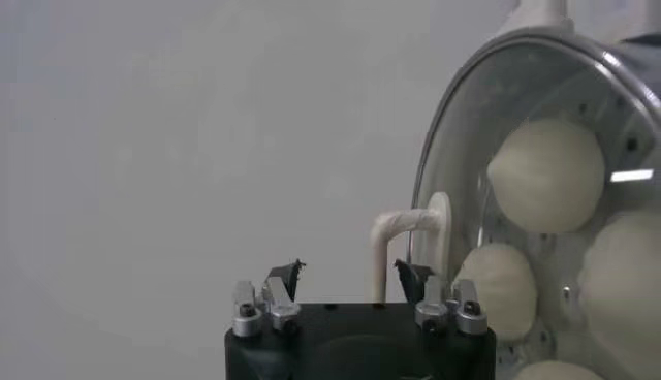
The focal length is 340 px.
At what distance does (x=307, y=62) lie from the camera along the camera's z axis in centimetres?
52.8

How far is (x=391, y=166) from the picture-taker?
528 millimetres

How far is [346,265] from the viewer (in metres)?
0.52

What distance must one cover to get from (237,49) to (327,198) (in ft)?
0.89

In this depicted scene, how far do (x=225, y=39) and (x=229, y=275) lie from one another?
36.1 centimetres

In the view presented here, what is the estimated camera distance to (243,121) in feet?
1.71

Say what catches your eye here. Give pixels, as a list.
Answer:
- clear glass lid (516,114)

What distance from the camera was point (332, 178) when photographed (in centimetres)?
52.4

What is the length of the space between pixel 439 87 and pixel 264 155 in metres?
0.29

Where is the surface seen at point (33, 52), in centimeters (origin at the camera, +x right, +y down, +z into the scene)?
(-45.5, -21.2, 51.3)

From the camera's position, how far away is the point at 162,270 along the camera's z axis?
508 millimetres

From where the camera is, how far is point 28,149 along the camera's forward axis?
0.51 metres

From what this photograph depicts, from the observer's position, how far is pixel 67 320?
0.50m

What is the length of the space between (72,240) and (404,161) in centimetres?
51.8

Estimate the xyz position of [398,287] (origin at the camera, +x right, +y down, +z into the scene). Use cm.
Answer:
(10.2, 14.9, 52.7)
